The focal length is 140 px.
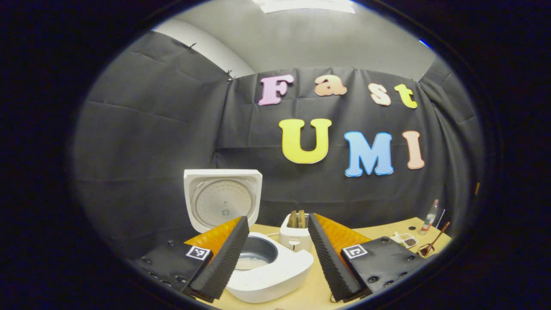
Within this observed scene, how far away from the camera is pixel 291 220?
53.2 cm

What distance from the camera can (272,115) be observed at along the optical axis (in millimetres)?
978

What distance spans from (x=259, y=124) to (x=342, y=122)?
59.2 cm

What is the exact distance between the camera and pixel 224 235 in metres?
0.100

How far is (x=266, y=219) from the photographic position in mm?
874

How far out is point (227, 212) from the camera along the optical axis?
42.3cm

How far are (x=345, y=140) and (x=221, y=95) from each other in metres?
1.148

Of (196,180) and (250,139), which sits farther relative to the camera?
(250,139)

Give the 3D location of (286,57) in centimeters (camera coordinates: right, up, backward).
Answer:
(21.0, 216.7, -198.3)

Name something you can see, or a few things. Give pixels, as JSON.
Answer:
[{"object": "rice cooker", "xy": [262, 271]}]

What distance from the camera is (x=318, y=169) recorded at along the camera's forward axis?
0.818m

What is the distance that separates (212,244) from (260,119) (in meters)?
1.008

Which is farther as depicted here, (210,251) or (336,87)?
(336,87)

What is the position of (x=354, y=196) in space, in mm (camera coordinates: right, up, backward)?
(476, -272, -711)

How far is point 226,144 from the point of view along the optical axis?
1.055m

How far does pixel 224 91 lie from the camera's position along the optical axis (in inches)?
45.54

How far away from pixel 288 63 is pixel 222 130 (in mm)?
2272

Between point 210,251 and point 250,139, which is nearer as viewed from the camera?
point 210,251
